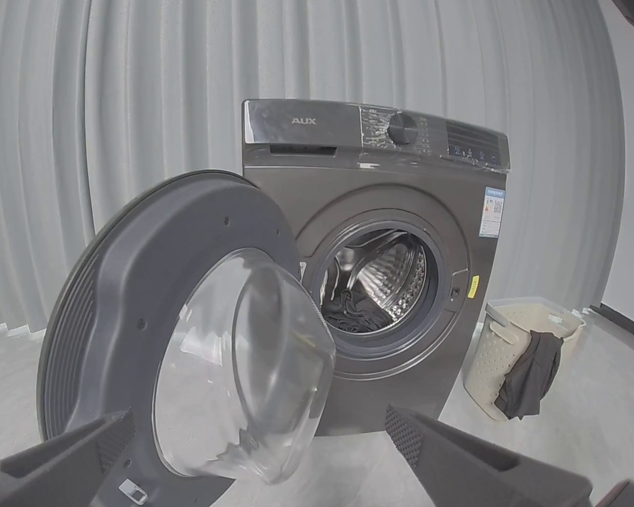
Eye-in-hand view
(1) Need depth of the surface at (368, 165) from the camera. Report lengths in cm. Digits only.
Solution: 50.0
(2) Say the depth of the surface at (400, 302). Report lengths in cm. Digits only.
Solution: 74.6
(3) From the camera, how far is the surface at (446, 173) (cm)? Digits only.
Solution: 53.5
